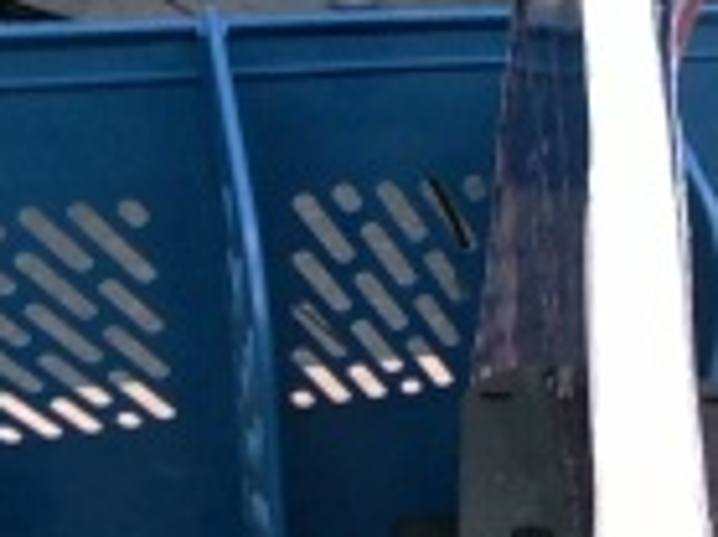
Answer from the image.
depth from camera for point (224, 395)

That's 32.8cm.

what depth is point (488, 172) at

Depth: 28.2cm.

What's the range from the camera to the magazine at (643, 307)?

The camera is 8.1cm from the magazine at (643, 307).

